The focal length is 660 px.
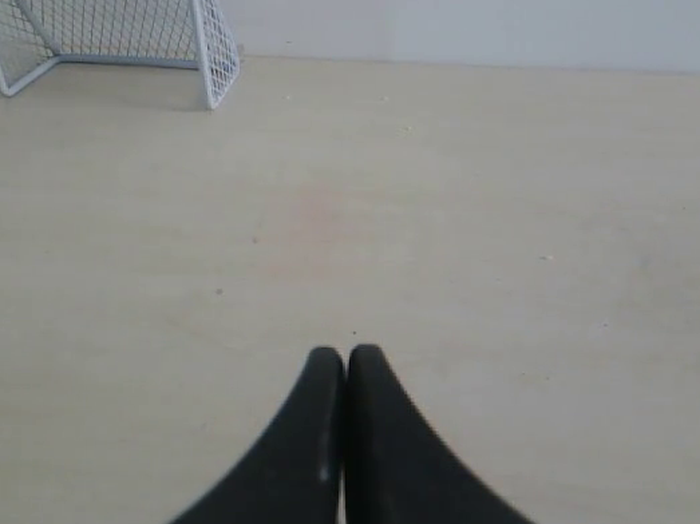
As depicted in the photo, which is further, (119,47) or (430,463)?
(119,47)

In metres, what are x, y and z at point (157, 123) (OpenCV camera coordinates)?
(-0.170, -0.123, 0.579)

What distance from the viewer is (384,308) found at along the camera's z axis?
388 mm

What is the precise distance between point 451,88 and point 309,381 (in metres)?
0.57

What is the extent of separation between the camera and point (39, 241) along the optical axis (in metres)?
0.44

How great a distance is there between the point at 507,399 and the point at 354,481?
0.835 feet

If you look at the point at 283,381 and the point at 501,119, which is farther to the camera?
the point at 501,119

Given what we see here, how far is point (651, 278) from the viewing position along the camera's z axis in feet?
1.33

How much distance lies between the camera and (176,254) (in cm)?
43.1

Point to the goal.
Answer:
(101, 18)

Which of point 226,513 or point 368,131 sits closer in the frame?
point 226,513

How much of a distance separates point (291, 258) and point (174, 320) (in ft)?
0.27

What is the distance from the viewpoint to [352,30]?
0.67m

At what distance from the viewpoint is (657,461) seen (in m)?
0.31

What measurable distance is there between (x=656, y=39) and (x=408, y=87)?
0.24 meters

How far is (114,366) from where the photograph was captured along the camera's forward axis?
35.5cm

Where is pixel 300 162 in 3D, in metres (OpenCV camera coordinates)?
(-0.040, -0.080, 0.523)

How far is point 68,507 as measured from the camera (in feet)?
0.96
